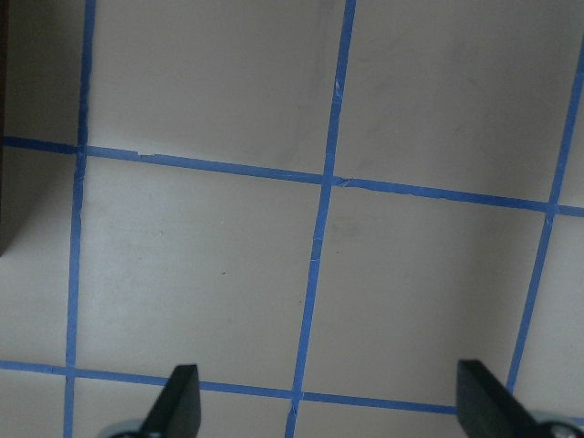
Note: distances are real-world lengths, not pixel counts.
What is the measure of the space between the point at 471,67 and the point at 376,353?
0.323 metres

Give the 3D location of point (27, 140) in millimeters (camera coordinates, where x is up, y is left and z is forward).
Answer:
(75, 270, 421)

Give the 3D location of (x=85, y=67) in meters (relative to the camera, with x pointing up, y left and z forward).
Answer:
(0.145, 0.208, 0.411)

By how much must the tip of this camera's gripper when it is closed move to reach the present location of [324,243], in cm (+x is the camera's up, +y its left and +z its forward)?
(3.1, -1.8, 29.3)

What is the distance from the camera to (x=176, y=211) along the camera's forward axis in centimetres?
44.0

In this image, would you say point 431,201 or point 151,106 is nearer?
point 151,106

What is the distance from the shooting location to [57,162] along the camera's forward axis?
16.76 inches

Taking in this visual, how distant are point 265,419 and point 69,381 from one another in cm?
22.3

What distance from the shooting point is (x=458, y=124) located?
436 mm

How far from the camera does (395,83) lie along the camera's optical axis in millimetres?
426

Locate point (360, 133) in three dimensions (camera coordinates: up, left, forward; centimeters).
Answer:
(8.5, -6.5, 43.3)

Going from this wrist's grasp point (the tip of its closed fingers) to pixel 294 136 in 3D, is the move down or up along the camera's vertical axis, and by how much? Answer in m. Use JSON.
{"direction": "up", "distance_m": 0.142}

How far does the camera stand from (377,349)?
0.476 metres

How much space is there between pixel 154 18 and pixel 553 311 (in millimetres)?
528

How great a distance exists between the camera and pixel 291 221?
1.465 ft

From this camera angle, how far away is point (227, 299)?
18.06 inches

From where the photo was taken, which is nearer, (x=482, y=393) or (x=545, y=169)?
(x=482, y=393)

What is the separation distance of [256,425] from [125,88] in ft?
1.294

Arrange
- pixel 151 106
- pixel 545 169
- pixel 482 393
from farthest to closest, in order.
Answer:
1. pixel 545 169
2. pixel 151 106
3. pixel 482 393

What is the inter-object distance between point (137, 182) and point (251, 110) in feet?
0.454

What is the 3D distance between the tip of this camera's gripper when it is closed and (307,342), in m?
0.322

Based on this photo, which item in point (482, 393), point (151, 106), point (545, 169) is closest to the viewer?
point (482, 393)

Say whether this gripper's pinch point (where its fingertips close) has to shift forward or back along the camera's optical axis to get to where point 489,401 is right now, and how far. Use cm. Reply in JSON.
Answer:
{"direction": "back", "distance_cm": 3.9}

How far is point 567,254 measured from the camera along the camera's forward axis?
46.6 centimetres

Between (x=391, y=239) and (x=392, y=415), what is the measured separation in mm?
212

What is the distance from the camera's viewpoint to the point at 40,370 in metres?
0.465

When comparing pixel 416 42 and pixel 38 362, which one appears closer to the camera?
pixel 416 42
